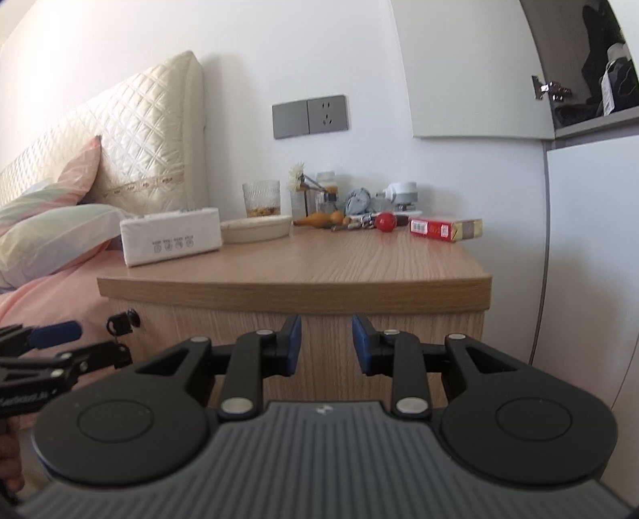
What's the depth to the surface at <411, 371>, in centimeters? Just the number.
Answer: 7.5
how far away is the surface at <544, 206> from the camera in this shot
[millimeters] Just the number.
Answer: 553
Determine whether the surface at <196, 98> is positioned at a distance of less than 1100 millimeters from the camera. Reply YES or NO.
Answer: YES.
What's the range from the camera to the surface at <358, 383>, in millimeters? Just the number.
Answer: 234
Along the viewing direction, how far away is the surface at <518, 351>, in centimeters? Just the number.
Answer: 64.8
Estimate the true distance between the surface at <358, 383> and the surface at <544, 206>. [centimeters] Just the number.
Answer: 63.2
